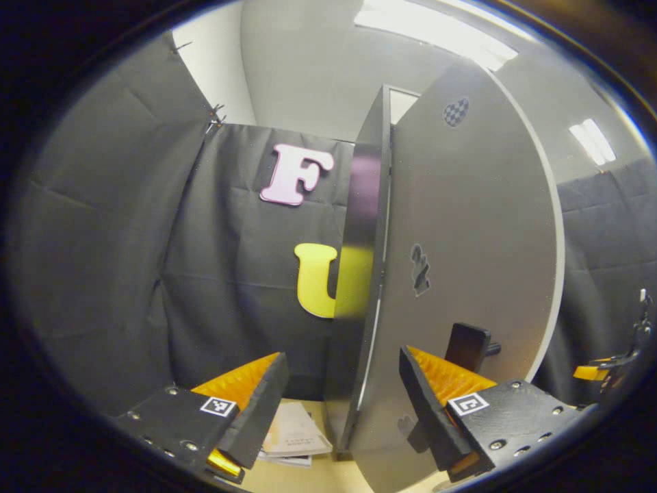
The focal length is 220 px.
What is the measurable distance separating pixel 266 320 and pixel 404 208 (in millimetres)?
675

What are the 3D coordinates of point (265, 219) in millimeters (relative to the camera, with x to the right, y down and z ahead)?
(-251, -122, 835)

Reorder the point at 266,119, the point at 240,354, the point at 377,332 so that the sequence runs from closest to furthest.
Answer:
the point at 377,332
the point at 240,354
the point at 266,119

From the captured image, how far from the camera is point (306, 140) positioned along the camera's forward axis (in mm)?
976

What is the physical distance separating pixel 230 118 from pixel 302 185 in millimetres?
1179

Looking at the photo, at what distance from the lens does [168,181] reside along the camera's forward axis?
624 mm

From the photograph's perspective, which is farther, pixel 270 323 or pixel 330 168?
pixel 330 168

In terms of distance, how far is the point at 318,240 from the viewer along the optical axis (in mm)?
889

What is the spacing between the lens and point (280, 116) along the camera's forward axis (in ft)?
6.629

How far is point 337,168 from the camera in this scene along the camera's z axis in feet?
3.250

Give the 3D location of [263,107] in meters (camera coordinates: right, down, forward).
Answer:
(-0.724, -1.705, 1.836)

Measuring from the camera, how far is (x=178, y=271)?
2.156 feet

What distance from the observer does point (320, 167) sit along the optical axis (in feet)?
3.181

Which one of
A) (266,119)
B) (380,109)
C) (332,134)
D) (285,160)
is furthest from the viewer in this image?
(332,134)

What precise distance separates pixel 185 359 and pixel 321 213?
87.6cm

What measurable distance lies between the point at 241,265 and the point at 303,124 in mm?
2195

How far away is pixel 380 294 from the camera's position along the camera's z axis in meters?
0.330

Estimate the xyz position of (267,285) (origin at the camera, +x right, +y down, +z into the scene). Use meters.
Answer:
(-0.230, 0.163, 0.783)

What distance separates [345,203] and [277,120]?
6.360 ft

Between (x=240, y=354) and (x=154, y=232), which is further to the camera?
(x=240, y=354)

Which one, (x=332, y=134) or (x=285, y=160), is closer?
(x=285, y=160)

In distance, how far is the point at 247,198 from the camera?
82.4cm

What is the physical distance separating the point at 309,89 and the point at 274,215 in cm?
175.5
